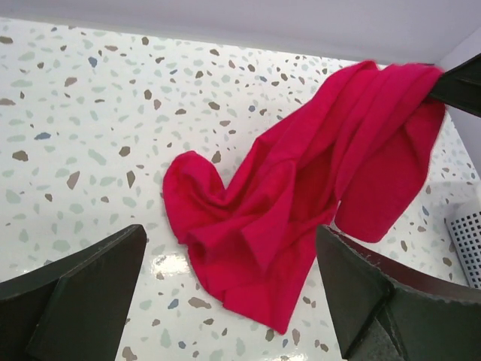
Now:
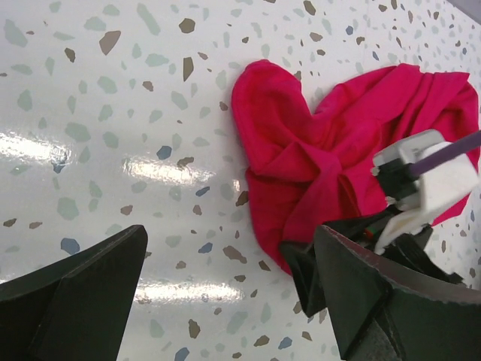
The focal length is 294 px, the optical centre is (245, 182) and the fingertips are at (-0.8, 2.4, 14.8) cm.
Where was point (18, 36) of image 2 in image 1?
[15, 197]
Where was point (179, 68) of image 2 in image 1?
[125, 180]
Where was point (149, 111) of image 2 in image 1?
[108, 216]
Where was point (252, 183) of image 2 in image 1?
[197, 244]
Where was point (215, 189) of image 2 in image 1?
[170, 256]
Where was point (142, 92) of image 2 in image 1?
[101, 205]
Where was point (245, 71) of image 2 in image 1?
[171, 164]
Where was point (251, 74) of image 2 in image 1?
[175, 167]
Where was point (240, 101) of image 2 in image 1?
[171, 188]
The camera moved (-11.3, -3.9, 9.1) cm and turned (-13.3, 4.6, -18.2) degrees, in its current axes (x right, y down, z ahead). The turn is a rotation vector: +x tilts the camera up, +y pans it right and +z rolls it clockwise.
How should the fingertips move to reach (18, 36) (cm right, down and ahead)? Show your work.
Same point in image 1: (15, 197)
Lens distortion: small, but the point shifts too little to triangulate reliably
Estimated depth ≈ 23.5 cm
Right of the camera ≈ -18.4 cm
Down from the camera ≈ -11.9 cm
Offset = (right, down, depth) - fingertips = (-18.4, -11.9, 23.5) - (-0.8, 2.4, 14.8) = (-17.6, -14.3, 8.7) cm
If I closed now, would that point be between the fingertips? no
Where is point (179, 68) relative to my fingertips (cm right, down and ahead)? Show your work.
Same point in image 1: (125, 180)
Lens distortion: small
Without the rotation = (125, 180) rotated by (13.3, -4.6, 18.2) degrees = (109, 65)
Shift in x = 109 - 179 = -70 px
Pixels from centre = 109 - 245 = -136 px
Depth = (focal length * move right - pixels from centre * move ahead) / shift = (294 * (-11.3) - (-136) * 9.1) / (-70) = (-3322.2 - (-1237.6)) / (-70) = -2084.6 / (-70) = 29.8 cm
Right of the camera ≈ -6.7 cm
Down from the camera ≈ -11.7 cm
Offset = (right, down, depth) - fingertips = (-6.7, -11.7, 29.8) - (-0.8, 2.4, 14.8) = (-5.9, -14.1, 15.0) cm
If I closed now, would that point be between the fingertips? no
